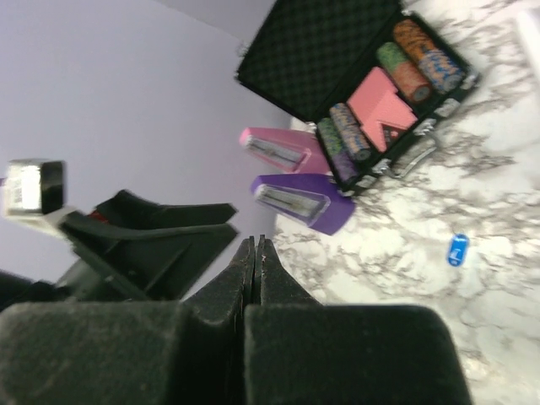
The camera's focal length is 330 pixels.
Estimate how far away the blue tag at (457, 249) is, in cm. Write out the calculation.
Physical span ≈ 4.9 cm
Endpoints: (453, 266), (462, 234)
Apparent span = √((462 − 453)² + (266 − 234)²) = 33 px
Depth = focal length × physical span ÷ apparent span = 330 × 4.9 ÷ 33 = 49.0 cm
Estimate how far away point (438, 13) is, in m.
0.585
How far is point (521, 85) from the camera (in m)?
0.454
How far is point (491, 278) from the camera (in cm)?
44.5
